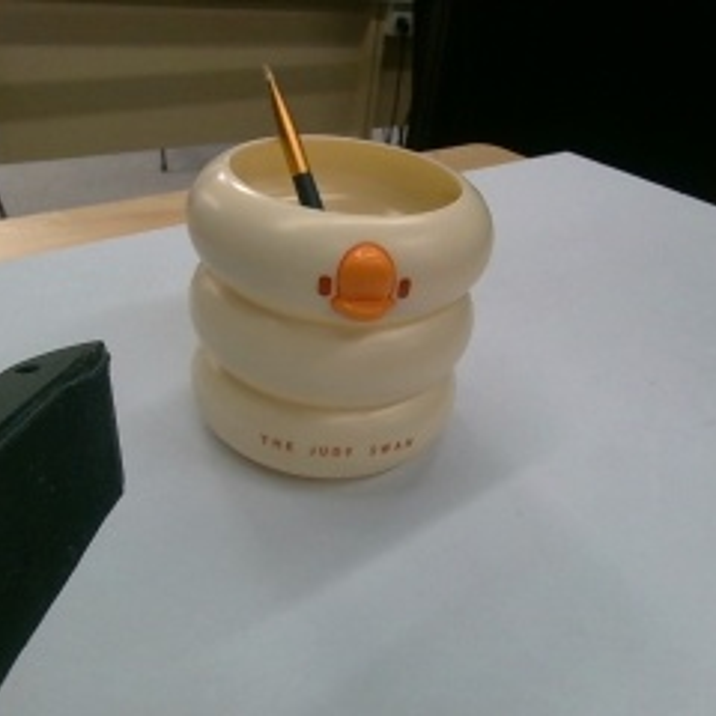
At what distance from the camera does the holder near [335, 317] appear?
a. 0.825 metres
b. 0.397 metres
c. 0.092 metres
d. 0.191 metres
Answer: d
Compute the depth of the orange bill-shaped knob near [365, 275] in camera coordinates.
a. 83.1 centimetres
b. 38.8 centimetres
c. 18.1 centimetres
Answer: c
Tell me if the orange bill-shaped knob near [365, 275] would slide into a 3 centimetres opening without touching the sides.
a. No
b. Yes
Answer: b
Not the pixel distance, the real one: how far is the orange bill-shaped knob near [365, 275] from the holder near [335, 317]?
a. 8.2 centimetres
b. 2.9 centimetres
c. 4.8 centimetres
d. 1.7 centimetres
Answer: d
